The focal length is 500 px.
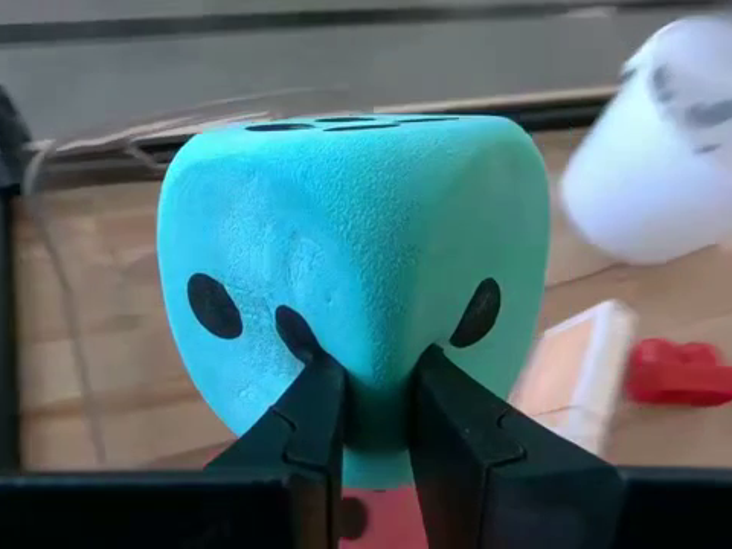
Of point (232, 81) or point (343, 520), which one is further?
point (232, 81)

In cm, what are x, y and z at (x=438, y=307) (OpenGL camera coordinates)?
(1.3, -0.6, -9.0)

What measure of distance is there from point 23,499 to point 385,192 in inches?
2.47

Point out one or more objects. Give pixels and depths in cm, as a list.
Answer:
- teal die [369, 380]: 8.6 cm

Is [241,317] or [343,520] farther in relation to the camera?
[343,520]

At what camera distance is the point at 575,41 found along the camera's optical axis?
6.170 ft

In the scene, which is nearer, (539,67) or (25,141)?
(25,141)

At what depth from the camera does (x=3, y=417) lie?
0.817ft

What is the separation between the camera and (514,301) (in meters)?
0.114

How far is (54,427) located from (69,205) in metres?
0.144

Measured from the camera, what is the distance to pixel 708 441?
0.349 metres

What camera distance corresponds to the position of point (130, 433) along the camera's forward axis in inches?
10.61

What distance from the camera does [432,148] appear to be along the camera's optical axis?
0.086 metres

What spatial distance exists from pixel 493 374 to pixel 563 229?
1.024 feet

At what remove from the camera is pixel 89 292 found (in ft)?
0.969

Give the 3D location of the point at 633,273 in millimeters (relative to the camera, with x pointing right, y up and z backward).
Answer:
(205, 1, -395)

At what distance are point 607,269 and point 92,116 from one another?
139.7 cm

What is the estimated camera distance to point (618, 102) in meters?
0.344
